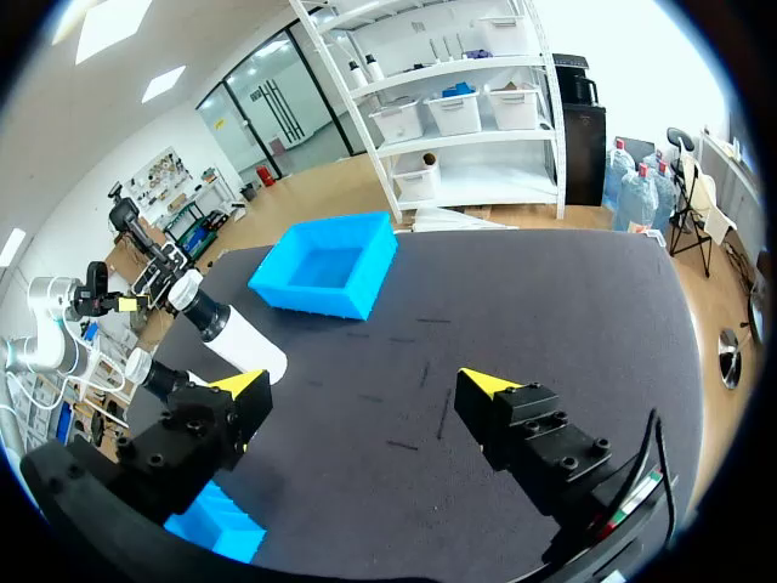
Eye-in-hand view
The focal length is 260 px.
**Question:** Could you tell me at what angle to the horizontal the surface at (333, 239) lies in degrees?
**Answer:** 85

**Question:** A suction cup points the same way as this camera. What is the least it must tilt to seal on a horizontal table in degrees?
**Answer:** 44

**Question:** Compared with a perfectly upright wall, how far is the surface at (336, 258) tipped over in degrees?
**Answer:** 88

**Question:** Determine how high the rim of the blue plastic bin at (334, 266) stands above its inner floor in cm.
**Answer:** 6.5

